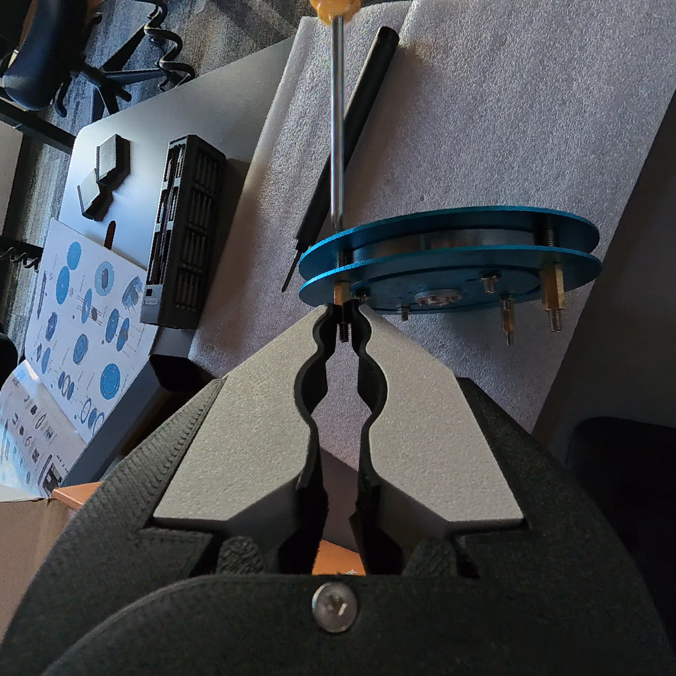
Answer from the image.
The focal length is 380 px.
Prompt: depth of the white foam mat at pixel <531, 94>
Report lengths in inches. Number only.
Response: 8.4

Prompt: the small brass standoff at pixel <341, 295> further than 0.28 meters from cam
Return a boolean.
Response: False

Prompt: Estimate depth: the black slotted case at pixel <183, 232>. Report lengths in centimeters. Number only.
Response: 33.5

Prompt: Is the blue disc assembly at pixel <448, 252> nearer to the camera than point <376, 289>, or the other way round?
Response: blue disc assembly at pixel <448, 252>

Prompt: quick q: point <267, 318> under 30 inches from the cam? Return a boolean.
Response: True

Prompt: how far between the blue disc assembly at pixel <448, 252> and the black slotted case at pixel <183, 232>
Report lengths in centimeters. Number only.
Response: 28.9

